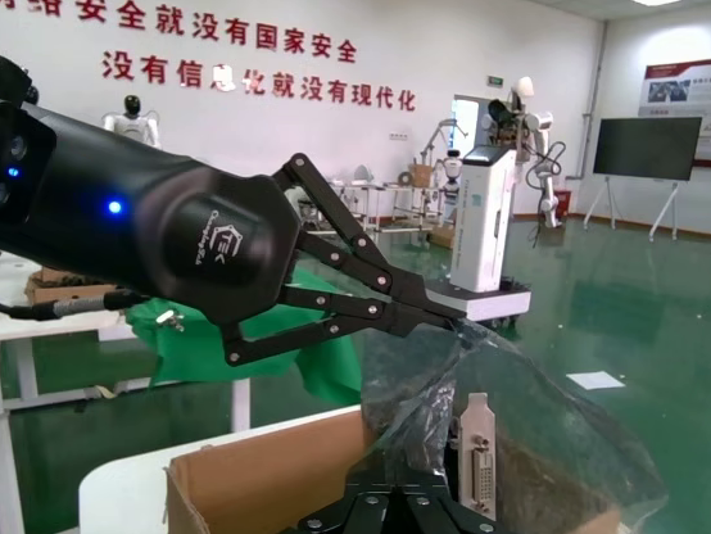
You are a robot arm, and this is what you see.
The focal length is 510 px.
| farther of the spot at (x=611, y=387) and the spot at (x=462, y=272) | spot at (x=462, y=272) |
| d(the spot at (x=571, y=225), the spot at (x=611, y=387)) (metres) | 6.1 |
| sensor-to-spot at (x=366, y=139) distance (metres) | 7.0 |
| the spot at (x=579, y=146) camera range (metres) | 8.5 |
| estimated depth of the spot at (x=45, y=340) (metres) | 2.8 |
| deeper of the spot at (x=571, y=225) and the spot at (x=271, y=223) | spot at (x=571, y=225) |
